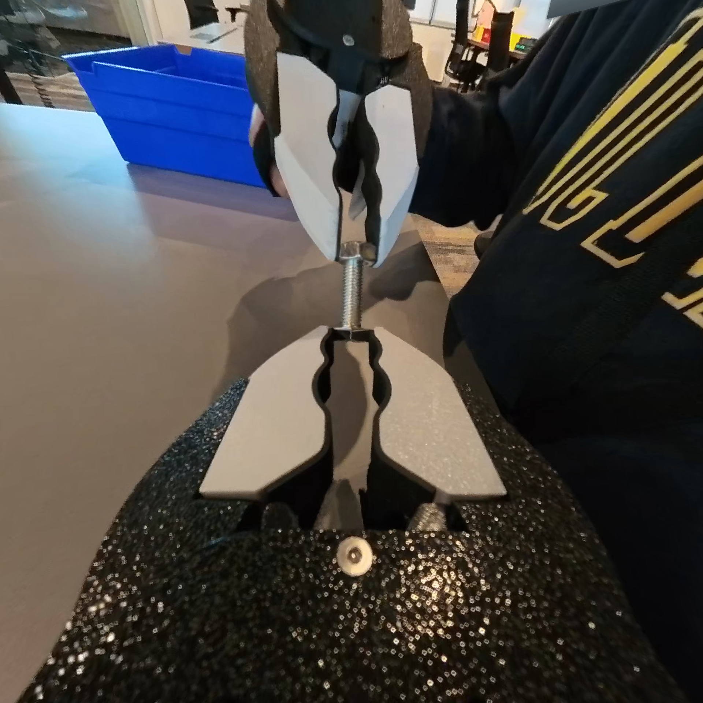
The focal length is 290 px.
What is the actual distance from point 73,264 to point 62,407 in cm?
15.7

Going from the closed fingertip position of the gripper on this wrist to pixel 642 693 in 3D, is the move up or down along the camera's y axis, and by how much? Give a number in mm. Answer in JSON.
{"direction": "down", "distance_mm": 56}

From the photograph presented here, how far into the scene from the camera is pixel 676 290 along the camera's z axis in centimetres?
11.8

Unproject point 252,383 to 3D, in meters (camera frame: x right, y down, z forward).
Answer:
(-0.031, 0.010, 0.093)

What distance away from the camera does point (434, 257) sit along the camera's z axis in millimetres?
1730

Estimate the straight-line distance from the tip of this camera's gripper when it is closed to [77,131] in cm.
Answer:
62.7

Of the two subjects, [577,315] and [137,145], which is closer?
[577,315]

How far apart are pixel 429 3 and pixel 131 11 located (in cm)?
443.5

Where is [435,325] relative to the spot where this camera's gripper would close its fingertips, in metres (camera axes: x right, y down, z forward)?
(0.075, -0.014, 0.119)

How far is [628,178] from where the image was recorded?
13.9 cm

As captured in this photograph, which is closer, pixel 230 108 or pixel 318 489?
pixel 318 489

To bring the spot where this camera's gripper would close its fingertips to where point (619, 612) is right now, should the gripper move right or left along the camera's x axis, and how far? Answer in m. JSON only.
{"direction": "right", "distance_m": 0.043}

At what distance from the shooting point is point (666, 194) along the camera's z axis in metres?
0.12

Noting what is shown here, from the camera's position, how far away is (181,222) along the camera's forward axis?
1.075 ft

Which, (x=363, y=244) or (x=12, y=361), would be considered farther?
(x=12, y=361)

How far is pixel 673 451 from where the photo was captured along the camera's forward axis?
0.11 meters

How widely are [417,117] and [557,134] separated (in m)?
0.12

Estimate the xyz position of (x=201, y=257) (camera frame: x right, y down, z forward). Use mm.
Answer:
(-147, -92, 289)

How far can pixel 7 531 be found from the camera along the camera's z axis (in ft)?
0.45

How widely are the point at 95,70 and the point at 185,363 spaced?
375 millimetres

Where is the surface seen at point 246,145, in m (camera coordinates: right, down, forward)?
(-0.129, -0.252, 0.362)

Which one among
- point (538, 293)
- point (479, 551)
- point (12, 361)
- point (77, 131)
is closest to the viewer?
point (479, 551)

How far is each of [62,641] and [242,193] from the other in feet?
1.44

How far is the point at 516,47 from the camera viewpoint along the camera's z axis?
300.8cm

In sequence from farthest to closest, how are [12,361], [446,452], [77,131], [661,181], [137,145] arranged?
[77,131] > [137,145] > [12,361] > [661,181] > [446,452]

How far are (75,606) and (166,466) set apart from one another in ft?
0.39

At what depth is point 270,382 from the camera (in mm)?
94
